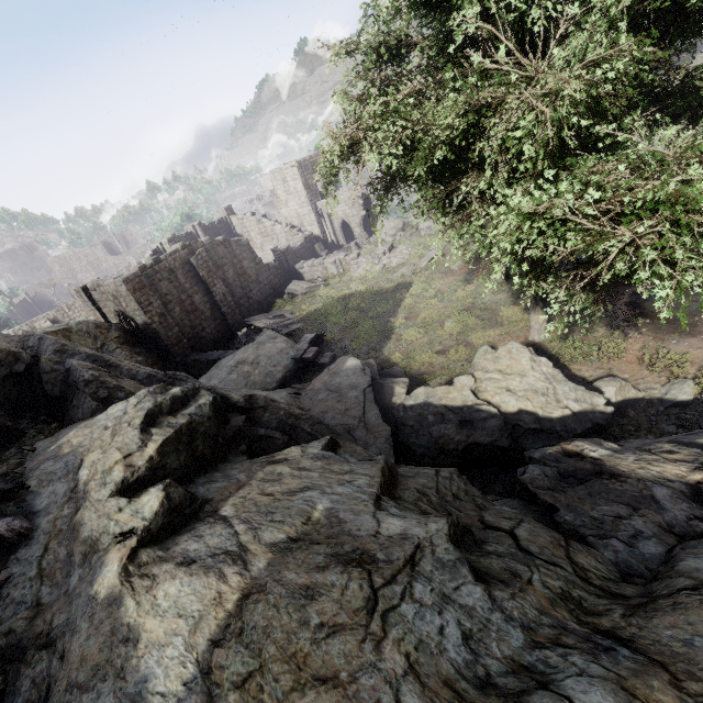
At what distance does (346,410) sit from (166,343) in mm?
16196

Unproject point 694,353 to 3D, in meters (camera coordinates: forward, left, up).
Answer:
(10.11, -9.87, -0.05)

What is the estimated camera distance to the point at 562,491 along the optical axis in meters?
4.75

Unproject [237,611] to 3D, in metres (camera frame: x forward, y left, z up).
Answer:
(2.84, 0.92, -2.10)

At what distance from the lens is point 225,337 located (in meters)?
26.8

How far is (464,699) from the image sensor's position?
7.15 ft

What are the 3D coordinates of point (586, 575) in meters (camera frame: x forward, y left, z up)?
(3.25, -2.17, -2.07)

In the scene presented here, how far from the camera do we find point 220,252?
26.5 metres

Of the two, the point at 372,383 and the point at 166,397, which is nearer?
the point at 166,397

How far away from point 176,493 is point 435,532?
10.9ft

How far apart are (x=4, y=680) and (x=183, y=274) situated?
2368 cm

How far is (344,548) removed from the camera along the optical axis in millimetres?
3145

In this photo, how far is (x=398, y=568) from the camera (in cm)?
287

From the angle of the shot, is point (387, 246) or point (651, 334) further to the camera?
point (387, 246)

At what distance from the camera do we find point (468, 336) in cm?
1523

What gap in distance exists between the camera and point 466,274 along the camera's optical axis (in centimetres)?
2069

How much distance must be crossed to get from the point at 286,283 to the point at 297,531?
3103 centimetres

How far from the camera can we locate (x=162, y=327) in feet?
72.5

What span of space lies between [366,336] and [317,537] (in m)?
15.2

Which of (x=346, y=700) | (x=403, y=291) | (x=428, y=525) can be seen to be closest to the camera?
(x=346, y=700)

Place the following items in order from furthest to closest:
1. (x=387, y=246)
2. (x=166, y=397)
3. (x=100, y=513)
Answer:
(x=387, y=246) > (x=166, y=397) > (x=100, y=513)

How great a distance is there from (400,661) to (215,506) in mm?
3157

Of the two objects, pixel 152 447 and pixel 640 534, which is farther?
pixel 152 447
